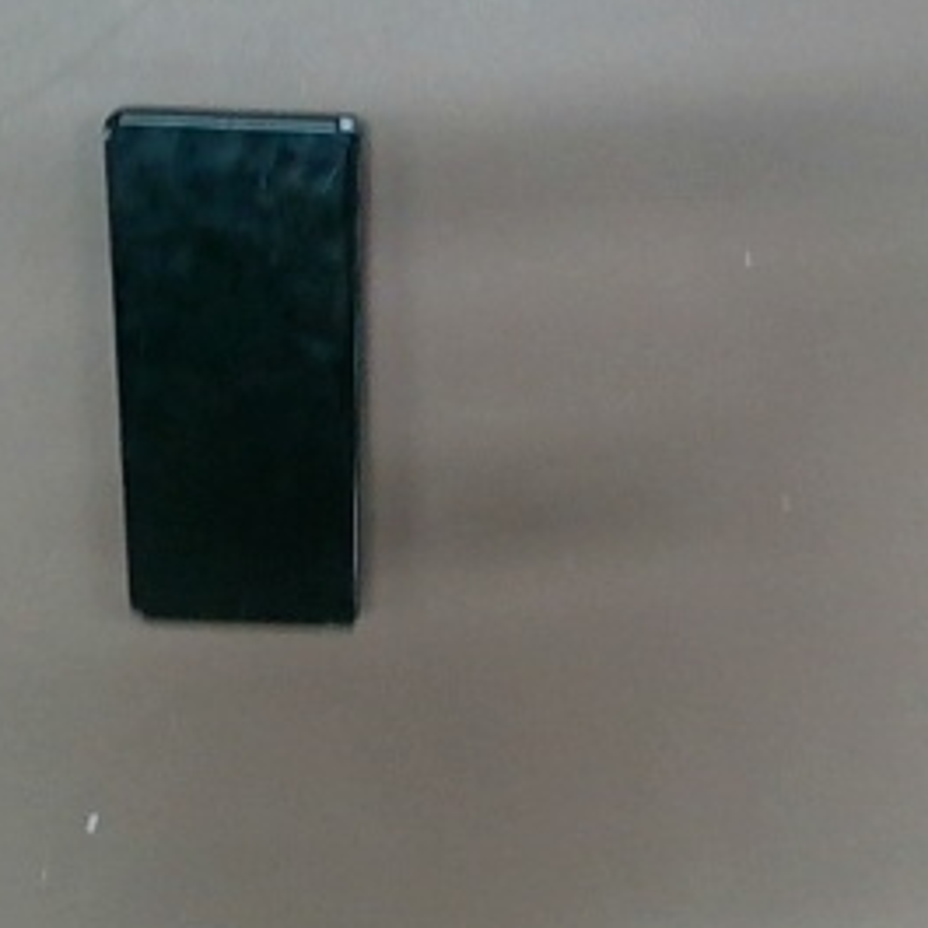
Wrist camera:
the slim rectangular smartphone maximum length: 15.5 cm
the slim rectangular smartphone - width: 7.1 cm
